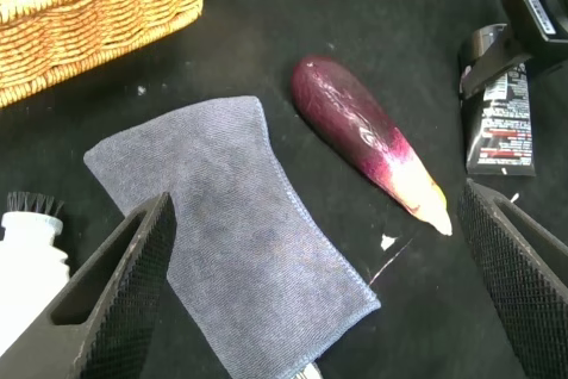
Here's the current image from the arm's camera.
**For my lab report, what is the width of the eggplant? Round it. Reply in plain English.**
4 cm, roughly.

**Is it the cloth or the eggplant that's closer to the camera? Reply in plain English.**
The nearer one is the cloth.

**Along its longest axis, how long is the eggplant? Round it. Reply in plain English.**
Looks like 16 cm.

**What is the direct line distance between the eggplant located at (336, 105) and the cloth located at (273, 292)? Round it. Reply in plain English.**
Estimated: 14 cm.

